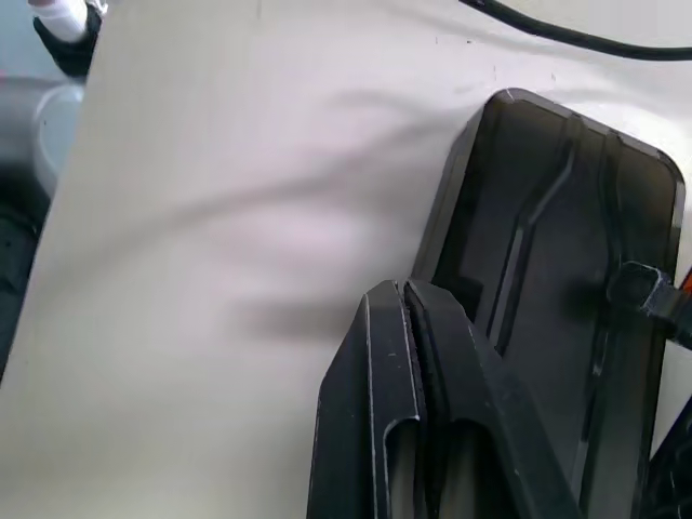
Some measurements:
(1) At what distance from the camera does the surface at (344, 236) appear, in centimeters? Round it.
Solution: It's 14cm away.
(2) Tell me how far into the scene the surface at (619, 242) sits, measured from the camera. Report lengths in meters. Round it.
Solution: Depth: 0.13m.
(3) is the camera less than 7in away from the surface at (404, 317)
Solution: yes
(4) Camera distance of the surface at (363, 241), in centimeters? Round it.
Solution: Around 14cm.
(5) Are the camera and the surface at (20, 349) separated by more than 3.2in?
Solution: yes
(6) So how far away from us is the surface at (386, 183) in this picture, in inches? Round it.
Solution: The camera is 6in from the surface at (386, 183).
